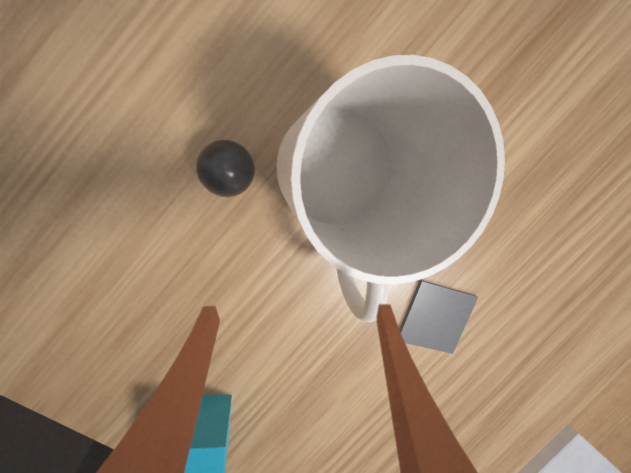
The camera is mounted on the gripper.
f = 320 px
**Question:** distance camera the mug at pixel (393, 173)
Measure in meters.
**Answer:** roughly 0.215 m

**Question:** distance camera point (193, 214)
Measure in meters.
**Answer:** roughly 0.210 m

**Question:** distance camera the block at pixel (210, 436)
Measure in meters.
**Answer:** roughly 0.208 m

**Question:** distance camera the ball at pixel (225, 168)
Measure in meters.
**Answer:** roughly 0.174 m

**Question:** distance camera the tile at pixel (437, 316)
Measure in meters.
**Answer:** roughly 0.256 m

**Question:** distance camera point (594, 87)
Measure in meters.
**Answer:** roughly 0.235 m

